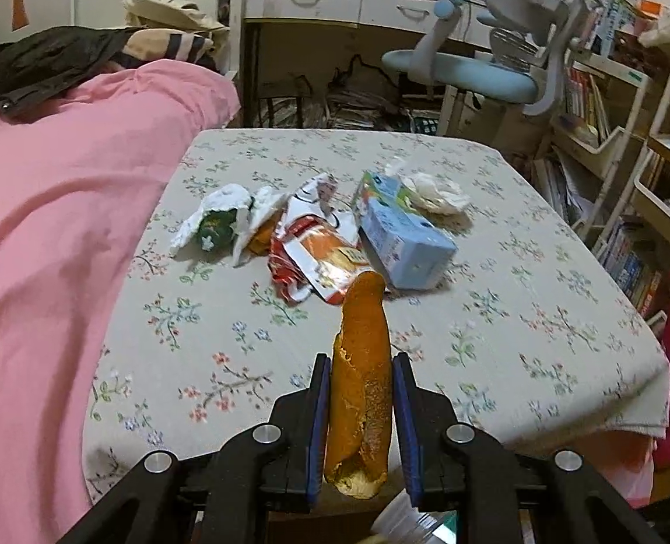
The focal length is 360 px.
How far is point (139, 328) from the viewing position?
232 mm

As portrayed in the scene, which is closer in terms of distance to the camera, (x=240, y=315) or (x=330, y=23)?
(x=240, y=315)

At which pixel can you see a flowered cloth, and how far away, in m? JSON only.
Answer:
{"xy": [506, 327], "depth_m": 0.267}

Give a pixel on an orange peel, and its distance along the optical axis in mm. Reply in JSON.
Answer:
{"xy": [360, 380], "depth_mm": 107}

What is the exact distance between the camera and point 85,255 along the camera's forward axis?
9.86 inches

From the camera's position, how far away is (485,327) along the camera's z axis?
0.875 ft

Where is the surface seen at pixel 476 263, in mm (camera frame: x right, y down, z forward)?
(137, -8, 331)

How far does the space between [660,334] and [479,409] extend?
740mm

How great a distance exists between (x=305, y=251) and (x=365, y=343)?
184mm

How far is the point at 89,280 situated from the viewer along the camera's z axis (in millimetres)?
248

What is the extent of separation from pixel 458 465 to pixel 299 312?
205 millimetres

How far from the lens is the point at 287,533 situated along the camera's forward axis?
1.406 feet

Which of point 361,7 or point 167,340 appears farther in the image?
point 361,7

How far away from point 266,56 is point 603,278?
175.3cm

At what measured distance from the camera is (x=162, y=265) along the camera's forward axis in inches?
11.19

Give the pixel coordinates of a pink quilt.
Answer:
[4,269]

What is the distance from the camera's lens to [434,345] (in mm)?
251

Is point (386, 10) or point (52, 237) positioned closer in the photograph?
point (52, 237)

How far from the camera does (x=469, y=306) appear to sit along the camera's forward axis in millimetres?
284

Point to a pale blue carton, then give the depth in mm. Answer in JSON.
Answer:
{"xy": [407, 240], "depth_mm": 265}

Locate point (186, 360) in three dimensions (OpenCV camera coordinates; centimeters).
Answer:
(-9.9, 5.8, 22.0)
